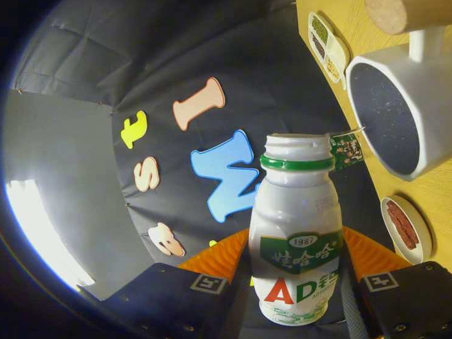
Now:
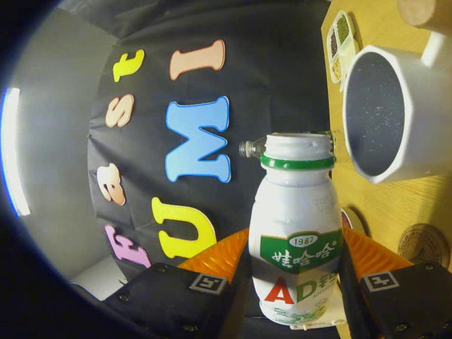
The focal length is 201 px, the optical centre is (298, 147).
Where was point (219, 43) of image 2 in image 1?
[212, 80]
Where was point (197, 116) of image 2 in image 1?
[221, 156]
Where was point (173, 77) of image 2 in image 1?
[183, 127]
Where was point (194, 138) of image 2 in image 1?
[227, 178]
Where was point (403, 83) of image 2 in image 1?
[401, 89]
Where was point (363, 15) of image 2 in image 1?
[332, 10]
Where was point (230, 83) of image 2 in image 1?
[240, 115]
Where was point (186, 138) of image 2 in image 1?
[219, 180]
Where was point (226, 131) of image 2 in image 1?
[253, 161]
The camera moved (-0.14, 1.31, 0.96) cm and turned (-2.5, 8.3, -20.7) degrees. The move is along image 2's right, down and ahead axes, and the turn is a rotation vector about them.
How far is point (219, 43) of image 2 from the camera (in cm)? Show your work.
In image 1: (212, 80)
Lens distortion: too large to triangulate
Depth by eye ≈ 73.2 cm
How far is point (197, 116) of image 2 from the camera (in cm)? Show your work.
In image 1: (221, 156)
Lens distortion: too large to triangulate
Depth by eye ≈ 71.0 cm
